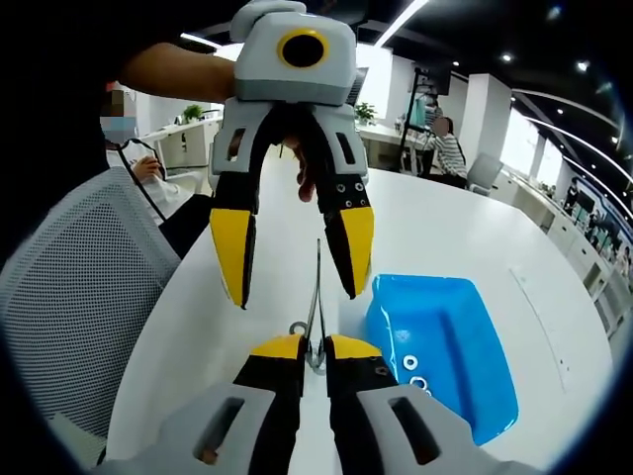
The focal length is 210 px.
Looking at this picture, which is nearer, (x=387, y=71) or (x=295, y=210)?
(x=295, y=210)

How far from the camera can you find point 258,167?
0.109m

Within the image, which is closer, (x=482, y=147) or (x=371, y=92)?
(x=482, y=147)

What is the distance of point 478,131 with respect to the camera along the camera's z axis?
2.550 meters

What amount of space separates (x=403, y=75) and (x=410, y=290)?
457.2cm

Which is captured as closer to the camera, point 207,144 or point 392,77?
point 207,144

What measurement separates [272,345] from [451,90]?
16.247ft

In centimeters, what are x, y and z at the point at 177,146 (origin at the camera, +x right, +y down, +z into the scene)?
(-236.5, -159.7, 266.9)

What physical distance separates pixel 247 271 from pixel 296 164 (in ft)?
1.858

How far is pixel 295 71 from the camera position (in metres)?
0.093

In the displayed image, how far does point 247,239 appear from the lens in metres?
0.097

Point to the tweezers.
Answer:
[316, 287]

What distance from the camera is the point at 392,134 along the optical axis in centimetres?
197.3

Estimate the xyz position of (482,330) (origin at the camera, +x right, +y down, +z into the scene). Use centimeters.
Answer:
(16.1, 8.7, 14.4)

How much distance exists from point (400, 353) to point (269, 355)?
0.145 metres

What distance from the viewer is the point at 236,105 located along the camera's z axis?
0.108 meters

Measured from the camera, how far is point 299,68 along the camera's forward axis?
9.1 centimetres

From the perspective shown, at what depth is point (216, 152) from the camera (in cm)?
10.1
